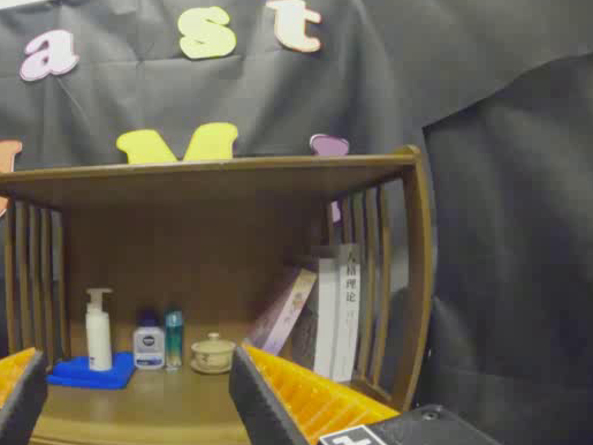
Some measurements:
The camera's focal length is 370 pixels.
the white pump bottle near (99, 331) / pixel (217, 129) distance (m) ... 0.710
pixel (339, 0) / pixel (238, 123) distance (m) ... 0.762
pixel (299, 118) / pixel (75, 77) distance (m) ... 0.714
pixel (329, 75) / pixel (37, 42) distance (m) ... 0.994
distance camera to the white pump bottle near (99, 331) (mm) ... 622
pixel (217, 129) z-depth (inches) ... 40.6
